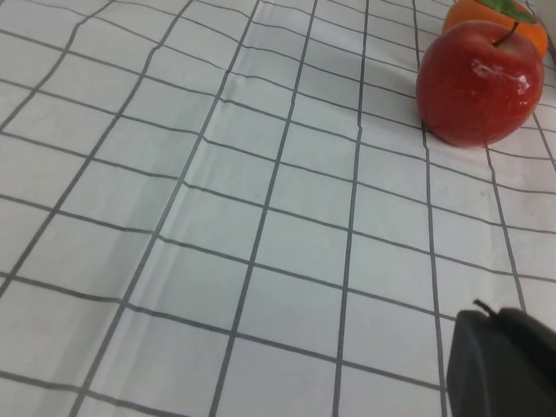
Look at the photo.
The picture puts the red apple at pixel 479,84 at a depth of 319 millimeters.
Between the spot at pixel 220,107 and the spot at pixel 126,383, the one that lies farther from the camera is the spot at pixel 220,107.
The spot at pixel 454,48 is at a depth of 324 millimeters.
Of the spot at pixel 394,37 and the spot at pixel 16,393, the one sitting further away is the spot at pixel 394,37.
